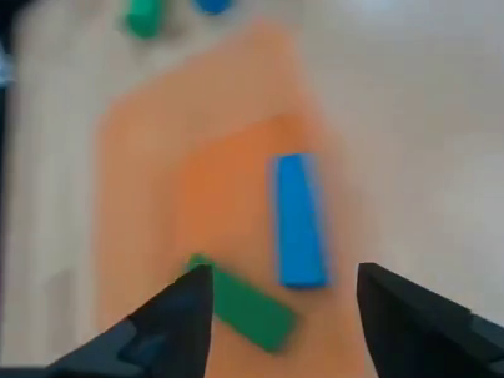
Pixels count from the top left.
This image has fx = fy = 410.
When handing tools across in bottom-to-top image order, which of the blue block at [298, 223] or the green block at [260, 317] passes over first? the green block
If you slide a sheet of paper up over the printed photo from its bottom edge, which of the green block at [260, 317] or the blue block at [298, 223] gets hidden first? the green block
